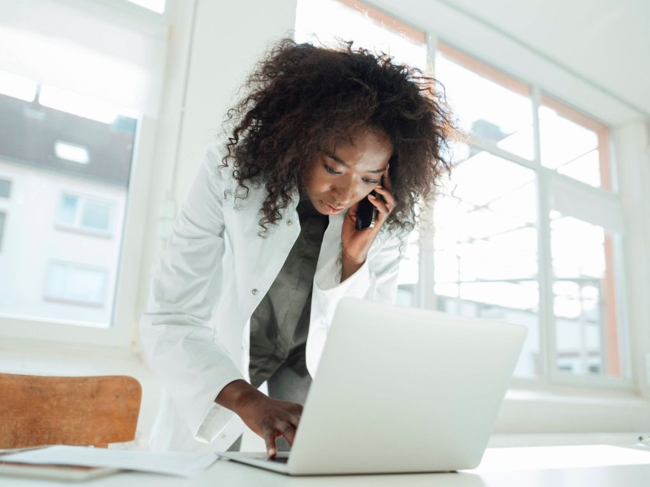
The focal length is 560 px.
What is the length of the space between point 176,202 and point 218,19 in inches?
33.8

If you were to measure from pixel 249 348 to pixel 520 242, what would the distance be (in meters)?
2.97

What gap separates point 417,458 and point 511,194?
11.2 feet

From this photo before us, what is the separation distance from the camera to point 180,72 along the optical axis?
2.37m

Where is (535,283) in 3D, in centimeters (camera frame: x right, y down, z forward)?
(147, 28, 385)

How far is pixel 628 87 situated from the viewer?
4.20 metres

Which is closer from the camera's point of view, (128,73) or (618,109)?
(128,73)

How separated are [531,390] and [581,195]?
1615 millimetres

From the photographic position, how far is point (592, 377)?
4002 millimetres

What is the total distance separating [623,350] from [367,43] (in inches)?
155

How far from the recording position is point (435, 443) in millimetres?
744

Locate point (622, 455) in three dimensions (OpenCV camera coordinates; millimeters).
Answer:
(608, 434, 1113)

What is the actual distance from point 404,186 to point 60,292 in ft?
4.65

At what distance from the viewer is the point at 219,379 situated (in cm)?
98

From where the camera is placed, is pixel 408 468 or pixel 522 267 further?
pixel 522 267

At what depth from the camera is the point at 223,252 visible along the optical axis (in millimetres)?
1306

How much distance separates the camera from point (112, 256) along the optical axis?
2247 millimetres

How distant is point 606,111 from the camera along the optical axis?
4519mm

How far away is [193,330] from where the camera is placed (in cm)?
107

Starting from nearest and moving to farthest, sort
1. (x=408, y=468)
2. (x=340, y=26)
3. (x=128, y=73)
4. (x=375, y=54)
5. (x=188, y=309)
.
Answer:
(x=408, y=468), (x=188, y=309), (x=375, y=54), (x=128, y=73), (x=340, y=26)

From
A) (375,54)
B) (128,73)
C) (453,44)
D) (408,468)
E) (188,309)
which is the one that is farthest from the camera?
(453,44)

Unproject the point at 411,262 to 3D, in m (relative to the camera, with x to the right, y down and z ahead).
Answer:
(0.49, 0.11, 3.15)

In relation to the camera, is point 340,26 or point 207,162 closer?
point 207,162
